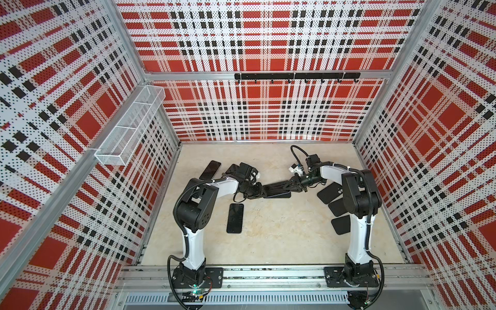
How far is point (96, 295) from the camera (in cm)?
65.3
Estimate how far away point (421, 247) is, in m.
0.784
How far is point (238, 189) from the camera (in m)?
0.753
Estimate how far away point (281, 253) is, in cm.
81.7
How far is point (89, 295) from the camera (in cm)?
62.7
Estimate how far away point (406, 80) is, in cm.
85.4
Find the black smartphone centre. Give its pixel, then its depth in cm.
(234, 225), 88.3 cm
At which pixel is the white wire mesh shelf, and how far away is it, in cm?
(117, 149), 69.2 cm
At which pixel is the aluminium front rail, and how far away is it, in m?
(261, 285), 0.742 m
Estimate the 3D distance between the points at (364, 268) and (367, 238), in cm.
12.0
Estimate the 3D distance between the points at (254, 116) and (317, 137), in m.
0.456
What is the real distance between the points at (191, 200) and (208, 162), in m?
0.570
